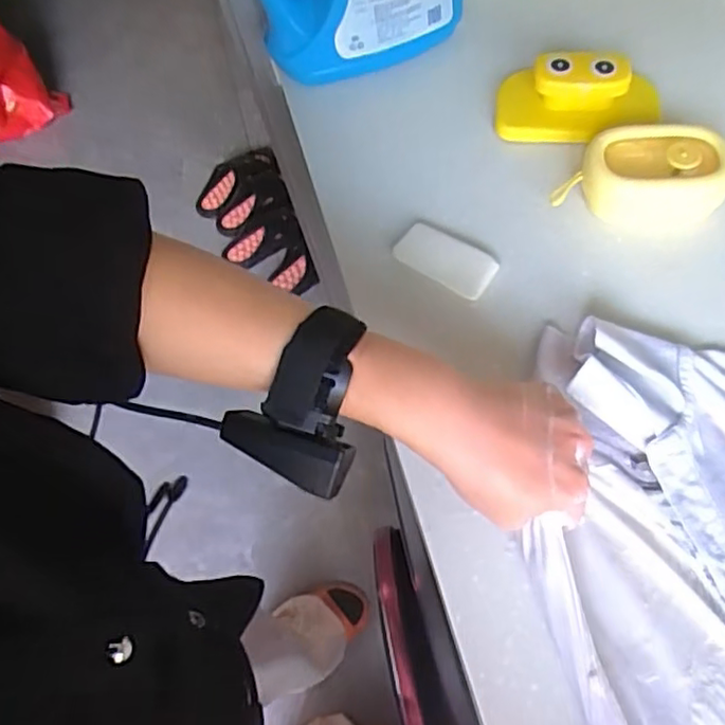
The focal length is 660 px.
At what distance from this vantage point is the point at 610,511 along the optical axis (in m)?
0.37

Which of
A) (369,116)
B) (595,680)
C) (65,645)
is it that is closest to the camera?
(65,645)

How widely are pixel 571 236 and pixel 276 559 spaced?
40.63 inches

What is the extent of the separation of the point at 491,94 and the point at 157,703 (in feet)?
1.61

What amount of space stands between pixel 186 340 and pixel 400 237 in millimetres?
211

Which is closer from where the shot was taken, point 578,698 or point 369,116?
point 578,698

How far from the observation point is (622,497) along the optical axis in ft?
1.22

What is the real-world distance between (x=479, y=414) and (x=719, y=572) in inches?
6.24

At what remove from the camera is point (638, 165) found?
1.510ft

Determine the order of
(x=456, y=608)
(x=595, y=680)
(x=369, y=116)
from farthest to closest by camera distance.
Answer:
(x=369, y=116) > (x=456, y=608) > (x=595, y=680)

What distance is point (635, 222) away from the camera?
45.4 cm

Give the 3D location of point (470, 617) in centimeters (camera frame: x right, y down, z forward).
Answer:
(6.1, 14.1, 36.6)

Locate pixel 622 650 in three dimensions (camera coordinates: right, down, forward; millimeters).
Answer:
(138, 152, 339)

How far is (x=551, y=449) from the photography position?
0.34 metres

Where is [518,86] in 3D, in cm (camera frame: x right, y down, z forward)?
(12.9, -22.9, 51.9)

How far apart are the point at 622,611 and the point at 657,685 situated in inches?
1.48

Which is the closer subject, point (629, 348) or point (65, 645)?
point (65, 645)

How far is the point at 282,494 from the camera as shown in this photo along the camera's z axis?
1.33 meters

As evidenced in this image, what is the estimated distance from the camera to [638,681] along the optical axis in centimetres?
33.1

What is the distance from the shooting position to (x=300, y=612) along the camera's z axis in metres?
1.17

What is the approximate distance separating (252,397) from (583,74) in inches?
38.34

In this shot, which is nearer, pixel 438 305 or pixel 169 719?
pixel 169 719

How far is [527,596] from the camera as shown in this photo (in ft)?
1.19
